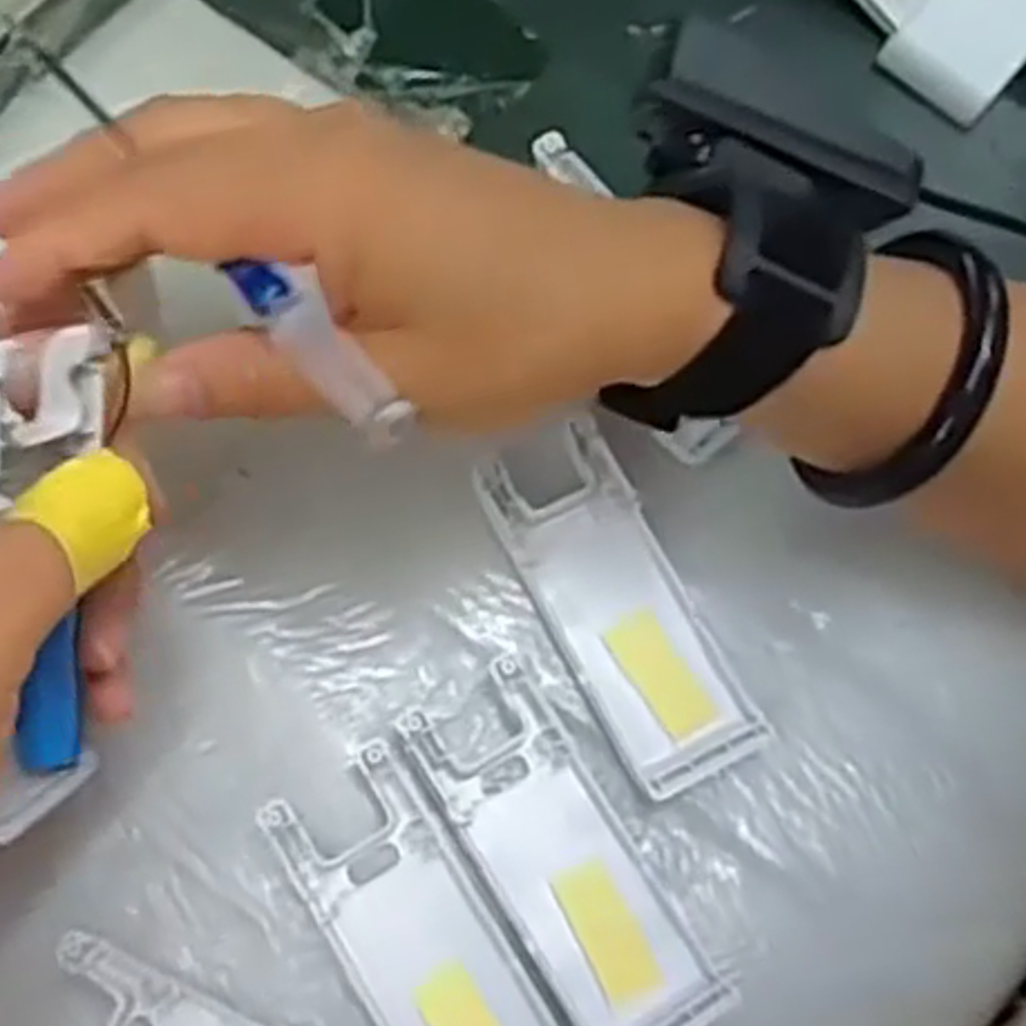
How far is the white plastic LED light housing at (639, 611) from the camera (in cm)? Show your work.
Edge pixels: (520, 436), (712, 777)
True size ≈ 10.9 cm
Size in pixels = √((712 − 520)² + (777 − 436)²) = 391 px
Focal length ≈ 1340 px
Distance from the camera = focal length × true size / size in pixels = 1340 × 10.9 / 391 = 37.4 cm
